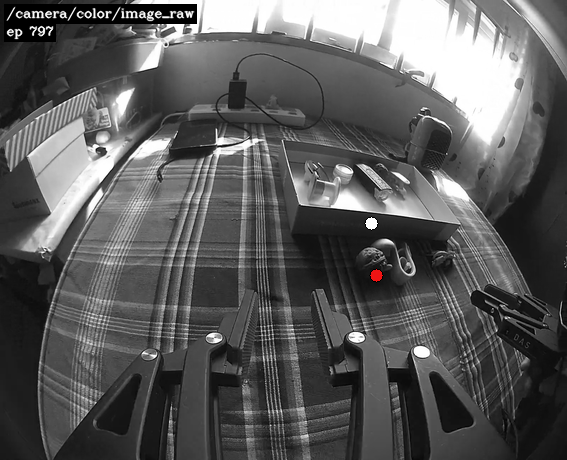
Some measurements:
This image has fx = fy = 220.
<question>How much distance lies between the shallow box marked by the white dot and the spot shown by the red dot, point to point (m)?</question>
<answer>about 0.058 metres</answer>
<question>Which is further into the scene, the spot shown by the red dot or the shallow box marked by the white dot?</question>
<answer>the shallow box marked by the white dot</answer>
